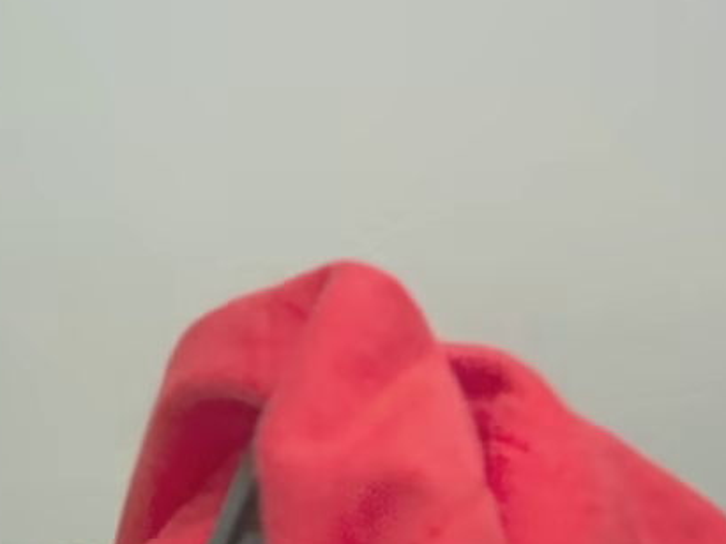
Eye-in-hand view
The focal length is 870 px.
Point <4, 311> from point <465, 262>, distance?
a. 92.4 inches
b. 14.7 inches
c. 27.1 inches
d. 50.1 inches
b
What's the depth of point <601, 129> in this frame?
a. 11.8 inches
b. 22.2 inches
b
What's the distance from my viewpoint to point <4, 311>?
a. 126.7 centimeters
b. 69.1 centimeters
b
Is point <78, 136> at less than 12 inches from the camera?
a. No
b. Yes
a
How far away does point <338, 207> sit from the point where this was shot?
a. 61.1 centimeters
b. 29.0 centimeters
a
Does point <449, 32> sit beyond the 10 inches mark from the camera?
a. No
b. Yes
b
